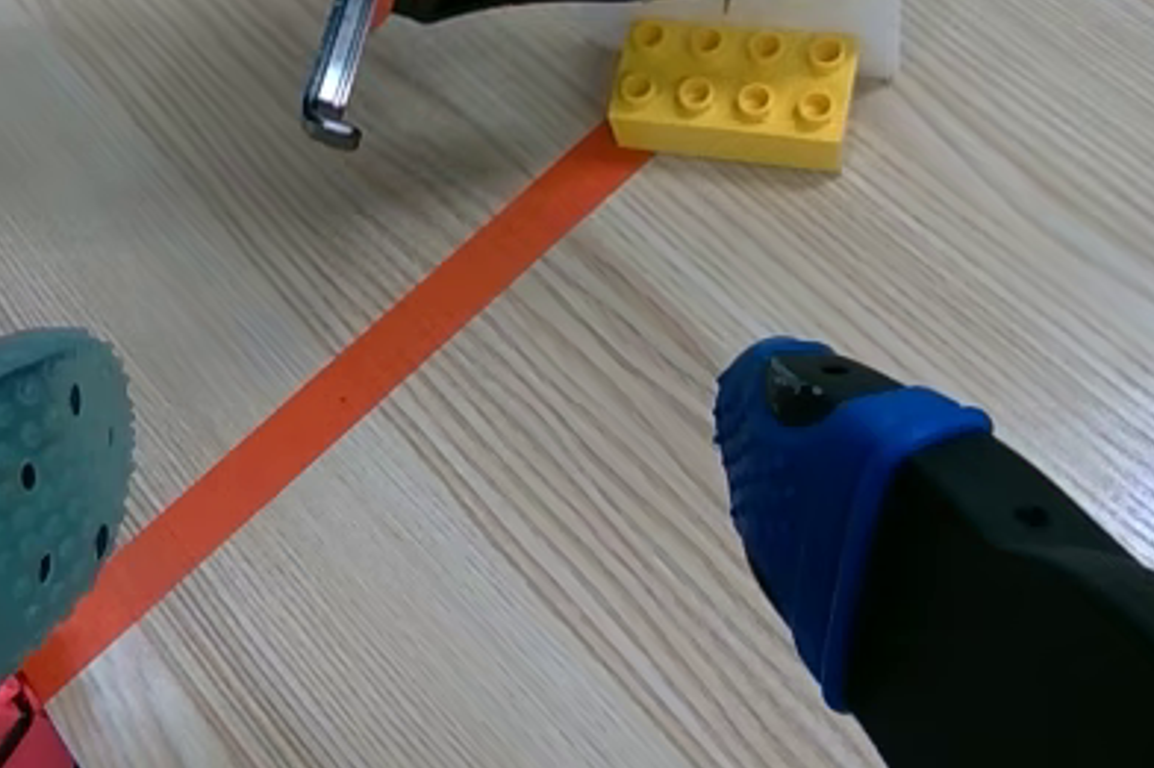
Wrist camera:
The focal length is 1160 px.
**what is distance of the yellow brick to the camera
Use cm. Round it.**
roughly 32 cm

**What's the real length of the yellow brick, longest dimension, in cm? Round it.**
roughly 6 cm

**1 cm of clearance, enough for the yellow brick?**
no

